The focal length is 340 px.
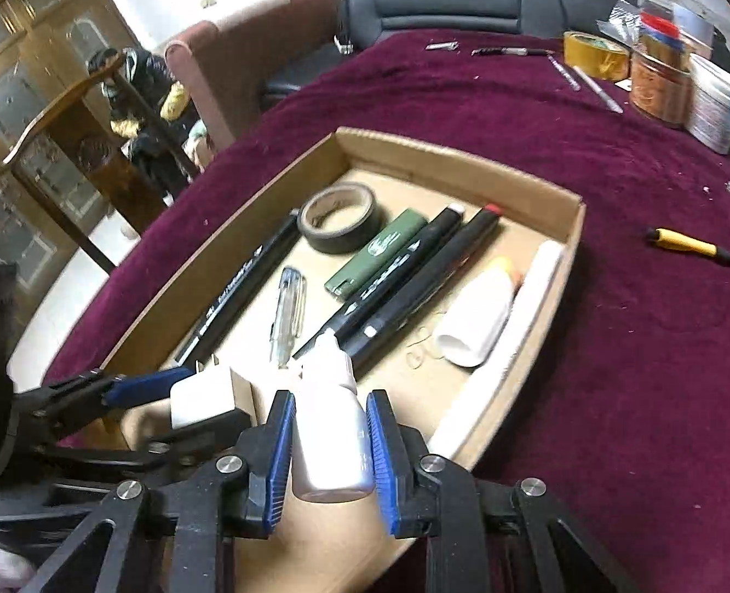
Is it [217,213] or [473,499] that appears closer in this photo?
[473,499]

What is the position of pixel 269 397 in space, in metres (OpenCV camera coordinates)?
(-0.053, 0.057, 0.177)

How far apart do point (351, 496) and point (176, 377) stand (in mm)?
141

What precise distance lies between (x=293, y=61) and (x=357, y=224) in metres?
1.42

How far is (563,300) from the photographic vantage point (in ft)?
0.56

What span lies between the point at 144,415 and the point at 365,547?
0.562 ft

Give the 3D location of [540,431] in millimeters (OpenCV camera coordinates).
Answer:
(87, 64, 139)

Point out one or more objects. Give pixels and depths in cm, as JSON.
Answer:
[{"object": "white dropper bottle", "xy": [330, 430], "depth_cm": 9.9}]

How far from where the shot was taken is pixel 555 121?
0.27 metres

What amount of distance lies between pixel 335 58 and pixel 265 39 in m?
0.30

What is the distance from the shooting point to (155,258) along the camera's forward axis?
0.910 ft

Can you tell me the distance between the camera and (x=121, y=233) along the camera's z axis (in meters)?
1.70

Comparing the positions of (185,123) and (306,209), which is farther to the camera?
(185,123)

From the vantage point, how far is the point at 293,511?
140 mm

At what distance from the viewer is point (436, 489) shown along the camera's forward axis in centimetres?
7.1

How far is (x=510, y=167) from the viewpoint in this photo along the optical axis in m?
0.24

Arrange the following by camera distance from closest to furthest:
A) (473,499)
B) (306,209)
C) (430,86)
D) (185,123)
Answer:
(473,499) < (306,209) < (430,86) < (185,123)

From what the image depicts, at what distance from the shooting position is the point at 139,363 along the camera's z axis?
7.74 inches
